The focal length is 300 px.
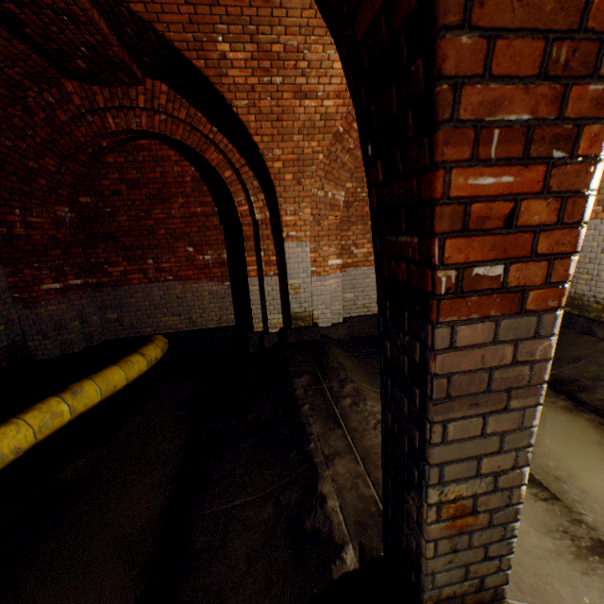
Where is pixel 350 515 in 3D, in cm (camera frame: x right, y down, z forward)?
(36, 160, 226)

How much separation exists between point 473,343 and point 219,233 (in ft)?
18.5

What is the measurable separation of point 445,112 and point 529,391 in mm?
979

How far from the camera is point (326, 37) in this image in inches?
138

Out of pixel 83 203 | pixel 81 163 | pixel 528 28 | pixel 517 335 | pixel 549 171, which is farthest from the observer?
pixel 83 203

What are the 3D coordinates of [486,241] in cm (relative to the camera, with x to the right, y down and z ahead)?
(54, -18, 89)

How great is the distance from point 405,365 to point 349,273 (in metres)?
5.20

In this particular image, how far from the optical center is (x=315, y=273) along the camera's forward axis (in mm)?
5715

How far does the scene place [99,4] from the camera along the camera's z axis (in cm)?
301

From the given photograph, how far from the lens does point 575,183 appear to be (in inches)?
34.7

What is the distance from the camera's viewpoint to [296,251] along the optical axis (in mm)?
5328

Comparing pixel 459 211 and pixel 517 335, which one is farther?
pixel 517 335

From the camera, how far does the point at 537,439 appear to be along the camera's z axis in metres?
3.52

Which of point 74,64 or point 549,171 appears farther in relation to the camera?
point 74,64

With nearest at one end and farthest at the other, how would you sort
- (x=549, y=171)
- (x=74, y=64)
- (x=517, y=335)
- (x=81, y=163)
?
(x=549, y=171), (x=517, y=335), (x=74, y=64), (x=81, y=163)

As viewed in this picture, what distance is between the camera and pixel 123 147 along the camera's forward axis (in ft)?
17.6

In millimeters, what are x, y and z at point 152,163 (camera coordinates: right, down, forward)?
(-2716, -2511, 5484)

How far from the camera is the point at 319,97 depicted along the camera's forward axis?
416 centimetres

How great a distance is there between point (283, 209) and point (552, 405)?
485 centimetres

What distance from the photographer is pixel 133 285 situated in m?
5.93

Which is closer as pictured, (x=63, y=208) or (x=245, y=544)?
(x=245, y=544)

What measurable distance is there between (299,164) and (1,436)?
502cm

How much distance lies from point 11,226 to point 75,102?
2154 millimetres
